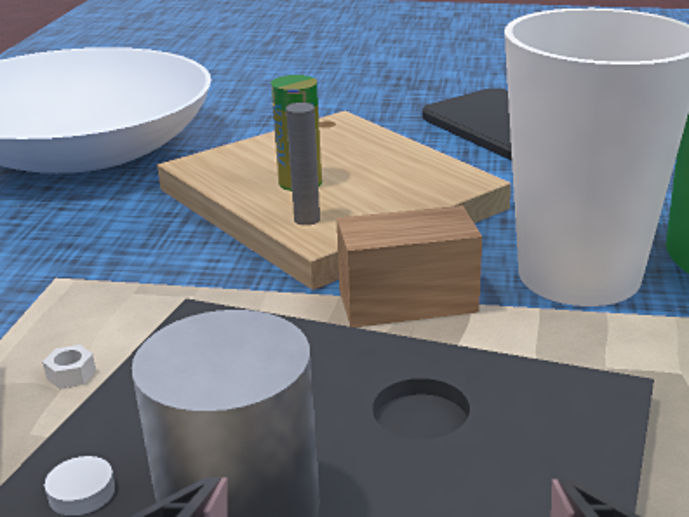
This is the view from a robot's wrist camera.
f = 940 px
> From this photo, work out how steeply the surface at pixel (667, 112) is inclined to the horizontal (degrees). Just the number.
84
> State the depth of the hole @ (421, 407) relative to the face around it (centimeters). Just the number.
0.8
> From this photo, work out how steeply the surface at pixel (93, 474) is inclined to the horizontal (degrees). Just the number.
0
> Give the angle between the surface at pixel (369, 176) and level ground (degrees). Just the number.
0
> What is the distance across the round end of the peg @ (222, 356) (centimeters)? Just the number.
4.9
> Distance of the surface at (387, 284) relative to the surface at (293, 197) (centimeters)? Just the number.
8.2
